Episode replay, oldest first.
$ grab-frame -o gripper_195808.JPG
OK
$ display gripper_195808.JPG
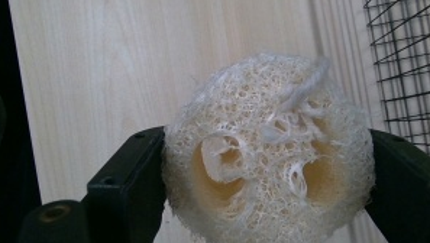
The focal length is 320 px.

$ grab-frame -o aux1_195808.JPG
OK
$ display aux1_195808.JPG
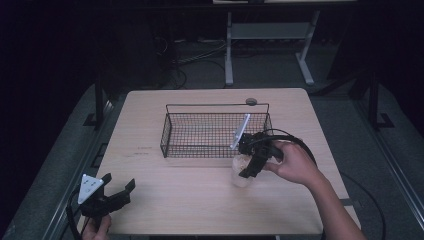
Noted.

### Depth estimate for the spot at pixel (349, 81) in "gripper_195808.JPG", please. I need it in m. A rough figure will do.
0.21 m.

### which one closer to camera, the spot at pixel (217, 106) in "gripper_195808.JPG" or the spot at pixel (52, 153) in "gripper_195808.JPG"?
The spot at pixel (217, 106) in "gripper_195808.JPG".

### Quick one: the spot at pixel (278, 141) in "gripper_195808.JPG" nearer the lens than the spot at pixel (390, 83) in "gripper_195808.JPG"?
Yes.

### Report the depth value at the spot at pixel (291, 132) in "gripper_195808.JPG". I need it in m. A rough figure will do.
0.08 m.

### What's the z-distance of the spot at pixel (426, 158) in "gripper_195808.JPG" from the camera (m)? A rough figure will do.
0.08 m.

